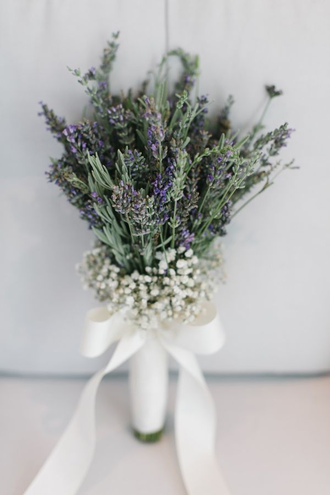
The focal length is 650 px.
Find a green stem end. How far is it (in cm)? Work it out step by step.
Pixel: (148, 436)
Edges: (135, 436), (161, 435)
Span in pixels = √((161 - 135)² + (436 - 435)²) = 26 px
True span ≈ 2.6 cm
Depth = focal length × true span / span in pixels = 650 × 2.6 / 26 = 65.0 cm
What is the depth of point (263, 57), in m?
0.592
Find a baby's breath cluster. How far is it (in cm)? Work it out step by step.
Pixel: (153, 285)
Edges: (84, 283), (215, 287)
Span in pixels = √((215 - 84)² + (287 - 283)²) = 131 px
True span ≈ 11.6 cm
Depth = focal length × true span / span in pixels = 650 × 11.6 / 131 = 57.6 cm
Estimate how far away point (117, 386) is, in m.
0.722
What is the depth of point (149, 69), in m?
0.601
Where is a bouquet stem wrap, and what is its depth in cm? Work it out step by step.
Pixel: (149, 389)
Edges: (147, 440), (151, 333)
Span in pixels = √((151 - 147)² + (440 - 333)²) = 107 px
True span ≈ 10.4 cm
Depth = focal length × true span / span in pixels = 650 × 10.4 / 107 = 63.2 cm
